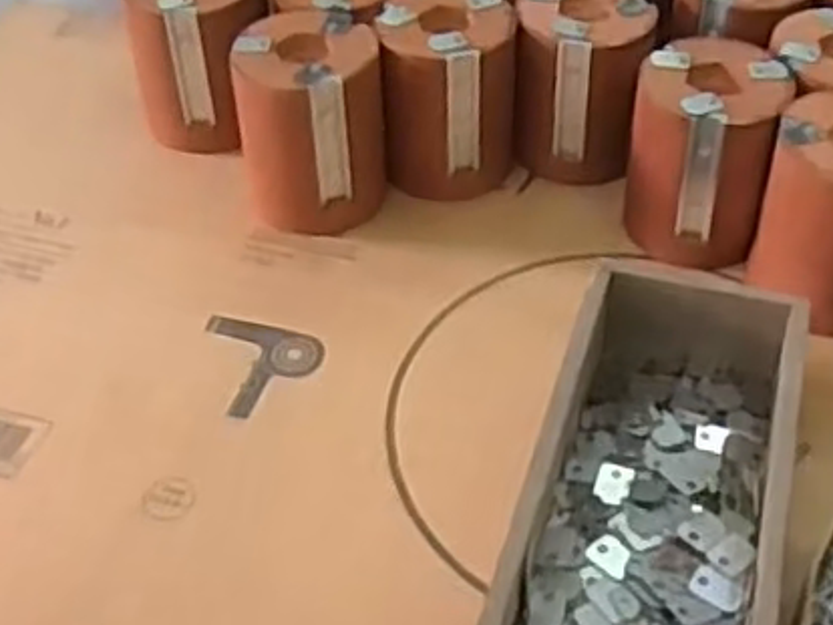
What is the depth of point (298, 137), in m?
0.625
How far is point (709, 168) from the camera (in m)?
0.608
